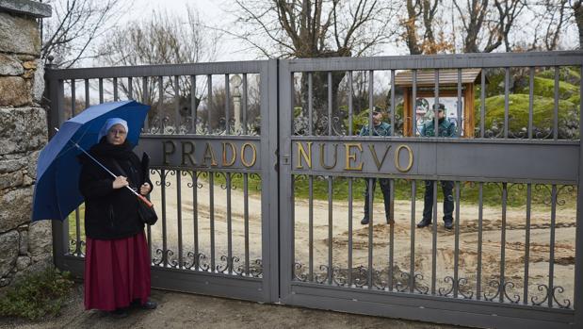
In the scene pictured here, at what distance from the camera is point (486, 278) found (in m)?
5.37

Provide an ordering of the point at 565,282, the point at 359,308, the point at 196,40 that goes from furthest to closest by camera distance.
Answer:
the point at 196,40 → the point at 565,282 → the point at 359,308

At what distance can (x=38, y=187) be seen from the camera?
3.90 meters

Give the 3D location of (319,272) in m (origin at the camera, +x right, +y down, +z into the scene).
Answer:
(0.29, 1.09, 5.49)

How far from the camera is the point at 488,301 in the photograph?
3.94m

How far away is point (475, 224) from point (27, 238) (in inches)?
234

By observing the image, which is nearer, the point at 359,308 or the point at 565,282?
the point at 359,308

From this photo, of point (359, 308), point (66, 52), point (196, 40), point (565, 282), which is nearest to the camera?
point (359, 308)

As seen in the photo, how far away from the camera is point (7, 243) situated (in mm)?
4629

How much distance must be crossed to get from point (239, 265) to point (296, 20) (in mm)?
9277

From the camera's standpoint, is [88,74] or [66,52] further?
[66,52]

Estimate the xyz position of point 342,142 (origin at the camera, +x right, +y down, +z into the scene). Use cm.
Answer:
(40, -17, 424)

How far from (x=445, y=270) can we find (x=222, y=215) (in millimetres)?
4599

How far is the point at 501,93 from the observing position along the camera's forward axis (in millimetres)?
15469

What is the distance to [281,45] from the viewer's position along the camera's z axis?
14.4 meters

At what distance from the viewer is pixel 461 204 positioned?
10.1 metres

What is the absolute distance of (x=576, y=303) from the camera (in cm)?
371

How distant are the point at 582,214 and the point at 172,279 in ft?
10.9

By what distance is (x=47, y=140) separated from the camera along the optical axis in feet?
16.5

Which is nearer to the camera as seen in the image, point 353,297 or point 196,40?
point 353,297

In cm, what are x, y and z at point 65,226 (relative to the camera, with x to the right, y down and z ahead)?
(-221, 61, 533)

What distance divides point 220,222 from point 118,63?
17.9 meters

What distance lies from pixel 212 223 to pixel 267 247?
19.6 inches
